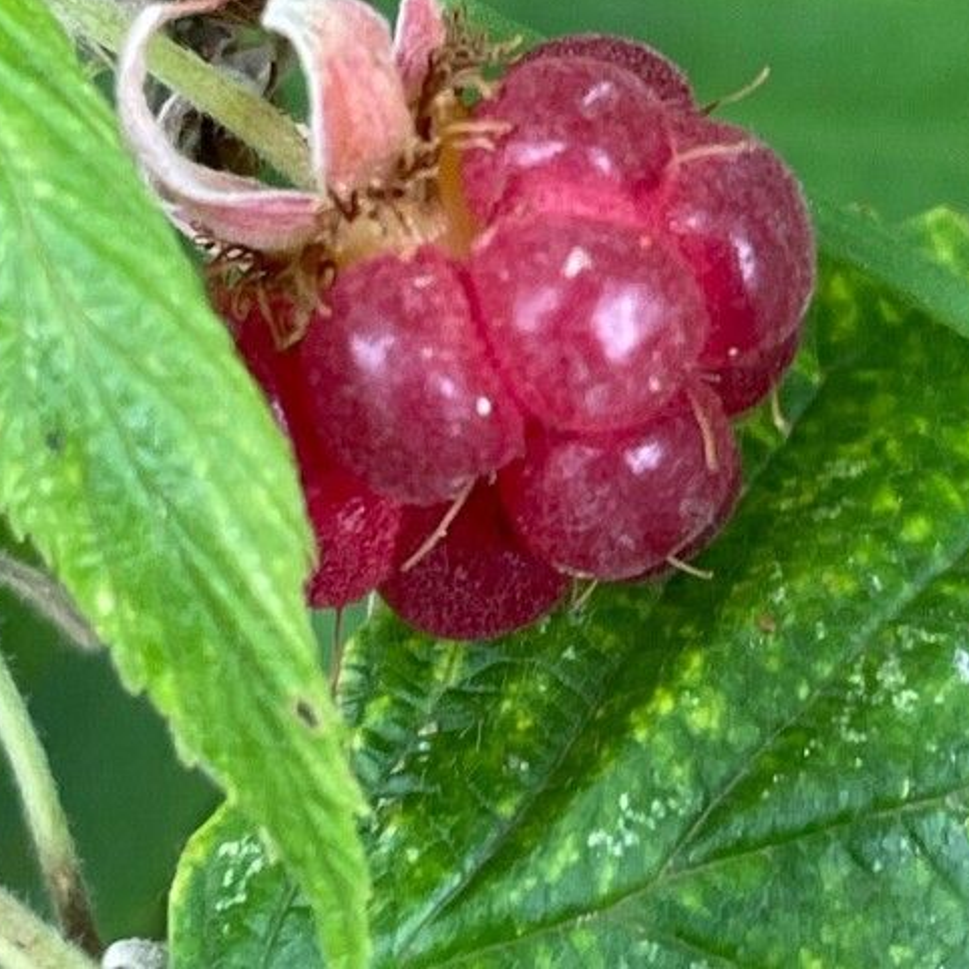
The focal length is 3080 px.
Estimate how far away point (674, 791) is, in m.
0.074
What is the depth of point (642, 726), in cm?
7.4
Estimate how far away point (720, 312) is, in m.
0.063
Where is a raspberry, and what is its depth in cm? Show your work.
Pixel: (547, 338)
Edge pixels: (342, 604), (716, 127)
Size in the image = √((716 - 342)² + (604 - 127)²) = 606 px
Actual size ≈ 1.2 cm
Depth = focal length × actual size / size in the image = 3080 × 1.2 / 606 = 6.1 cm
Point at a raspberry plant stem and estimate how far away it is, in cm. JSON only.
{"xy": [173, 69], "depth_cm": 6.4}
